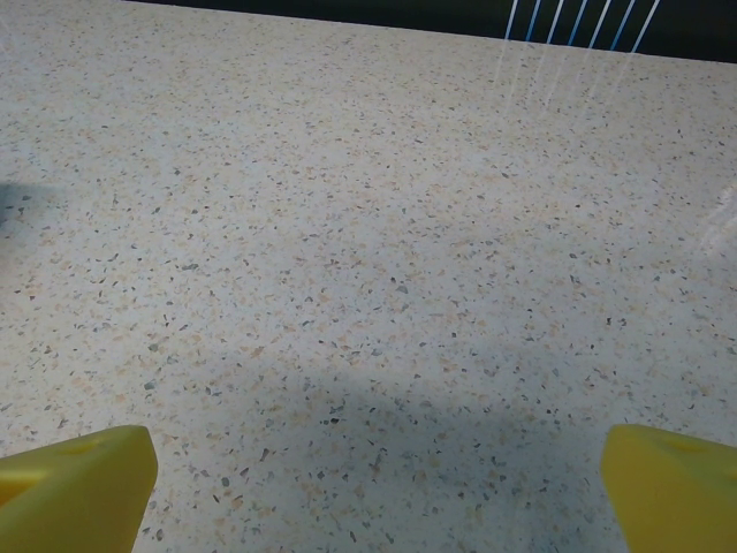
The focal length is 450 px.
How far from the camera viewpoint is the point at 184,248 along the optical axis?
22.2 centimetres

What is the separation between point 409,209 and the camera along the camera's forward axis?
0.804ft

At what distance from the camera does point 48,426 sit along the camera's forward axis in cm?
16.6

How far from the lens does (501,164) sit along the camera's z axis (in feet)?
0.89

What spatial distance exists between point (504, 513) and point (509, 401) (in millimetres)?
42

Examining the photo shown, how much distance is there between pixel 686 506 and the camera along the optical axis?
0.07 metres

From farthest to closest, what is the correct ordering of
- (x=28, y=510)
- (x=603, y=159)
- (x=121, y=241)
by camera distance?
(x=603, y=159) > (x=121, y=241) > (x=28, y=510)

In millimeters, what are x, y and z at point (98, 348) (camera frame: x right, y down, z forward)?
(-113, 28, 187)

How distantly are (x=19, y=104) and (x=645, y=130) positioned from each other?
16.42 inches

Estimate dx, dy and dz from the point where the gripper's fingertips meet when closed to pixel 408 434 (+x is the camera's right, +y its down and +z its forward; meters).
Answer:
(0.013, 0.023, 0.076)

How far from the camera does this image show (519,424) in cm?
17.3

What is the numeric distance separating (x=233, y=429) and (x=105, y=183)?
16.7 centimetres

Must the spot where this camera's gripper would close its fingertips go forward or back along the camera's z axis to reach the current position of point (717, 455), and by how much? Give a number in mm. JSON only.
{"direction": "back", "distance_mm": 19}

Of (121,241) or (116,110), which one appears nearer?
(121,241)

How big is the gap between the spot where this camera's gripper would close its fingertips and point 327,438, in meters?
0.08

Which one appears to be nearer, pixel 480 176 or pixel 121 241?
pixel 121 241

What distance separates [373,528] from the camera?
0.15 m

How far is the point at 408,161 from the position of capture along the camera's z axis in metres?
0.27

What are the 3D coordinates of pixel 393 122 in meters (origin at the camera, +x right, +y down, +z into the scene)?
(0.015, -0.104, 0.295)

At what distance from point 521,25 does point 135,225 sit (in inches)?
14.06

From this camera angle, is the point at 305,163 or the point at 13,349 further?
the point at 305,163

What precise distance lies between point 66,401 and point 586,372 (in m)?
0.21

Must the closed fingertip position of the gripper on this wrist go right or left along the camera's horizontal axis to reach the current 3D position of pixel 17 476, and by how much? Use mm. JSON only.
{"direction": "left", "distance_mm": 58}

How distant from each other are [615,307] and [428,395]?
102 mm

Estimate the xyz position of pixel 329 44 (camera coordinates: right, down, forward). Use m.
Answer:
(-0.033, -0.191, 0.362)

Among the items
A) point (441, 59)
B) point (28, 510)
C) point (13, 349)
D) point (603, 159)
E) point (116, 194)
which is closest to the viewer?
point (28, 510)

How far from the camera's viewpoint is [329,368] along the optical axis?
7.29 inches
